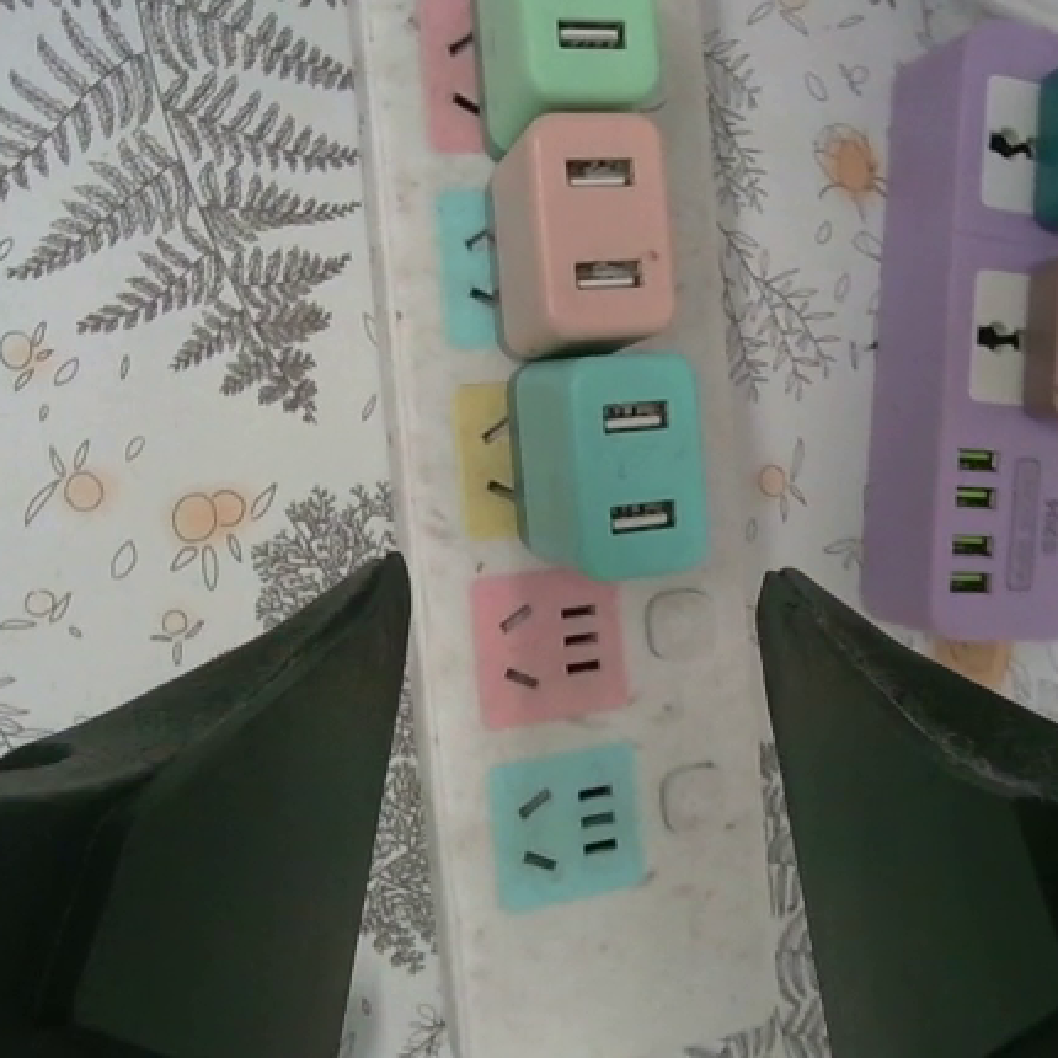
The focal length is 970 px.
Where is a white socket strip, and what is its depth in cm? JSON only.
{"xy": [650, 970], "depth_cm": 22.4}
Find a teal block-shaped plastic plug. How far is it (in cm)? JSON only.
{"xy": [606, 429], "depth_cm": 17.1}
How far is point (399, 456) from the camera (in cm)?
20.8
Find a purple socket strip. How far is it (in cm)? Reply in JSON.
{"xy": [978, 485], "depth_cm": 24.6}
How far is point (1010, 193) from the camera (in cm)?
24.6
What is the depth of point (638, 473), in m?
0.172
